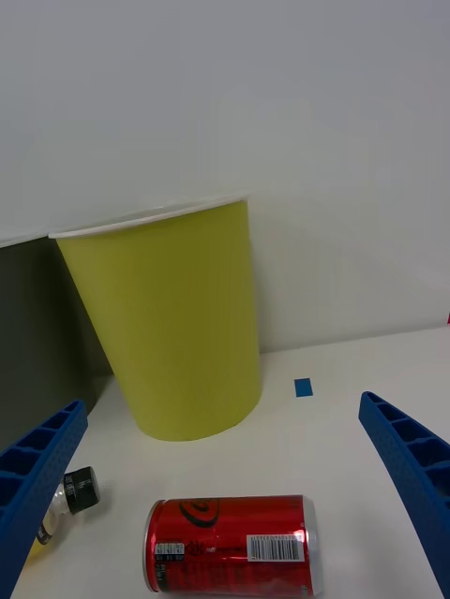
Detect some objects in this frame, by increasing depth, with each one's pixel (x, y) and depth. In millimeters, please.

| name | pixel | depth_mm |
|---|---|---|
| red soda can | [241, 546] | 212 |
| bottle with black cap | [78, 490] | 288 |
| yellow trash bin | [167, 294] | 319 |
| dark gray trash bin | [44, 365] | 402 |
| blue square sticker | [303, 387] | 437 |

